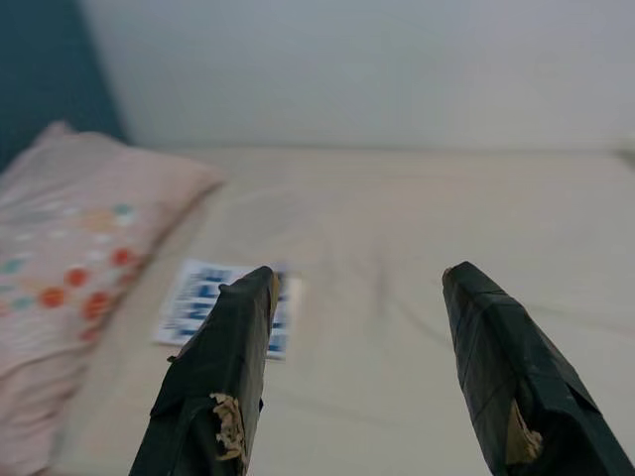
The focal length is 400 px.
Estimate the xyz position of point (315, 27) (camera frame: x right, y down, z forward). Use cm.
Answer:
(-0.5, -47.1, 92.0)

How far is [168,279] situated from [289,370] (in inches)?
11.67

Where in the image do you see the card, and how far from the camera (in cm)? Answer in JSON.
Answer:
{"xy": [193, 306], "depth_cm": 62.3}

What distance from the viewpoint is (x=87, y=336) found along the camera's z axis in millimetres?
574

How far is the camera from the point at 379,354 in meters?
0.544

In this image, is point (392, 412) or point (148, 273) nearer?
point (392, 412)

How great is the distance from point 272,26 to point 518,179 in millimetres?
664

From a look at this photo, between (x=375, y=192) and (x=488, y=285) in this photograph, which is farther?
(x=375, y=192)

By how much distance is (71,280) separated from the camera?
57.5cm

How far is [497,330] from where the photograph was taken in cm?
7.3

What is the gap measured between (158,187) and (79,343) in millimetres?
342

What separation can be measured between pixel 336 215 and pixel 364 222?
60 millimetres

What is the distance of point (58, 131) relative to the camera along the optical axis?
91.0 centimetres

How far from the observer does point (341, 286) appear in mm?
654

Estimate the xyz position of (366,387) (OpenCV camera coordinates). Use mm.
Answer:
(63, 198, 507)

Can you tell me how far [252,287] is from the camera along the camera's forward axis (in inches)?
3.55

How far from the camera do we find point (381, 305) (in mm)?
613

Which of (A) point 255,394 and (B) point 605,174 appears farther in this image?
(B) point 605,174
